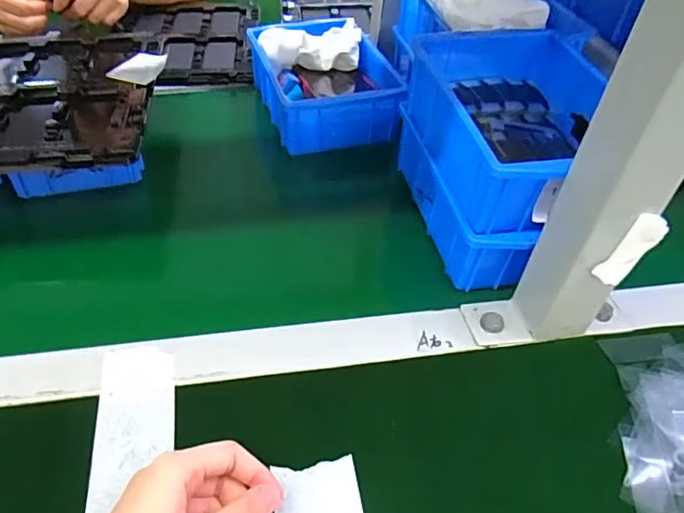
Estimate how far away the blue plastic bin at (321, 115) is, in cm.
62.1
